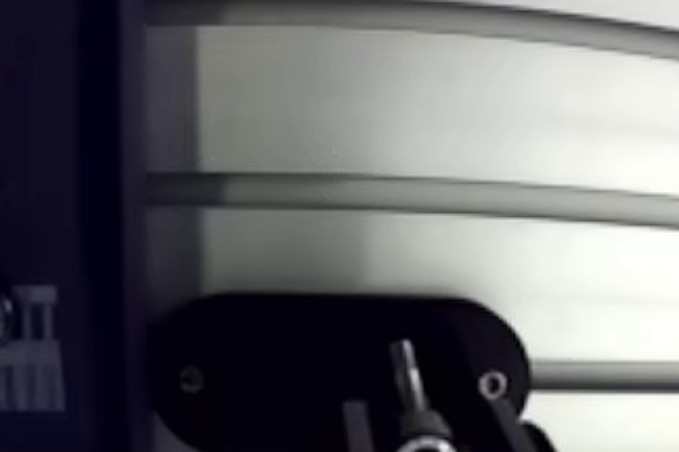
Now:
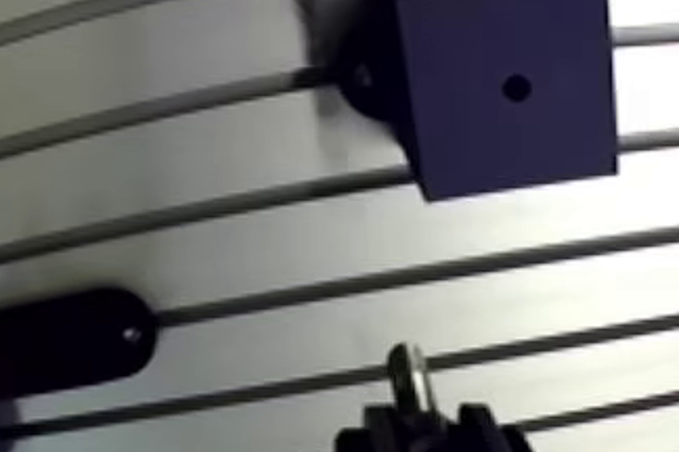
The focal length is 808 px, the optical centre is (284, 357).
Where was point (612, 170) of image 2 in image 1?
out of view
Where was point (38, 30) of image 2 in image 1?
out of view
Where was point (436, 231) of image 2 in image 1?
out of view
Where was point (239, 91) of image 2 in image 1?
out of view
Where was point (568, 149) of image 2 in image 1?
out of view
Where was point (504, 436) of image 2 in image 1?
on the gripper
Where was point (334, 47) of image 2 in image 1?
out of view
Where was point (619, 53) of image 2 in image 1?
out of view
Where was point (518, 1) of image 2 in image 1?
out of view
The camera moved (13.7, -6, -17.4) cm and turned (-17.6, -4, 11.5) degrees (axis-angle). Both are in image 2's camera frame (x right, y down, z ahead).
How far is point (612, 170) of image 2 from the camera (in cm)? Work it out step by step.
Match in image 1: out of view, so can't triangulate
Depth by eye ≈ 27.1 cm
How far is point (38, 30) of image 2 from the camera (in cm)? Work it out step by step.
Match in image 1: out of view, so can't triangulate
Depth by eye ≈ 31.7 cm
